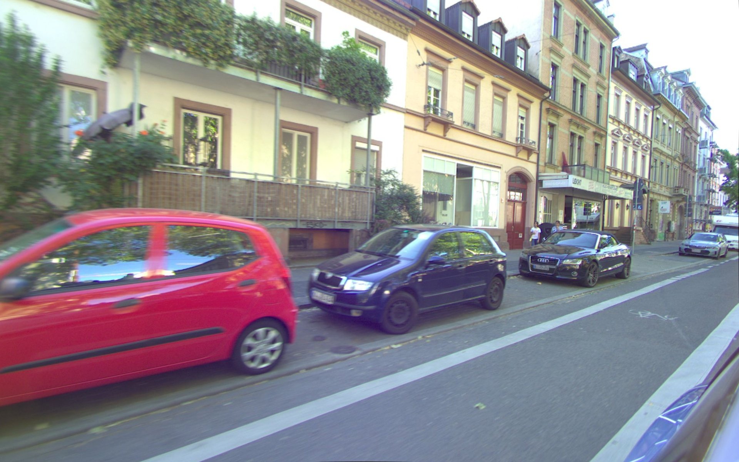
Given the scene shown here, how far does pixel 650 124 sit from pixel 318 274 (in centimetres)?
3903

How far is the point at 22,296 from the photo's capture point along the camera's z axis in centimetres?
266

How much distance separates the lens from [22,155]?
23.7 ft

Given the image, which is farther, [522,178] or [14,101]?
[522,178]

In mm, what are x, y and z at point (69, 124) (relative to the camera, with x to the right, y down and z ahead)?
(-6054, -2012, 7825)

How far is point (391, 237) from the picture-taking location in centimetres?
659

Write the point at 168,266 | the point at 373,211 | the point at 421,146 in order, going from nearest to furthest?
1. the point at 168,266
2. the point at 373,211
3. the point at 421,146

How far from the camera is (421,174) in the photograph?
14.6 m

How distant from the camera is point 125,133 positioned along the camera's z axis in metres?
7.53

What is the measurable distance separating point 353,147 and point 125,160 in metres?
7.01

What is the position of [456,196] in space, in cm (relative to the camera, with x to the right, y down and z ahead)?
(387, -120, 1610)

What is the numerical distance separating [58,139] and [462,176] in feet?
47.2

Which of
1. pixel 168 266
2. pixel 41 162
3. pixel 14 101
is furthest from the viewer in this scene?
pixel 41 162

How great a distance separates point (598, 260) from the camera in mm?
9692

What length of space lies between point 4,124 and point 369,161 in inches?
306

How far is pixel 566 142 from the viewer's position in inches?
895

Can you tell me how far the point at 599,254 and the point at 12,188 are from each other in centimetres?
1269

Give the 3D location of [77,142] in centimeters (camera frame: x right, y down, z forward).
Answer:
(-518, -147, 690)

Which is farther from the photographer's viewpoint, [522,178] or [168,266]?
[522,178]

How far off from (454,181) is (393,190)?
3.72m

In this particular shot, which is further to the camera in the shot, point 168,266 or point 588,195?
point 588,195

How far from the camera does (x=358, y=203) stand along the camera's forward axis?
10855 millimetres

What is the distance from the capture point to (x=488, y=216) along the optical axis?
17.9 metres
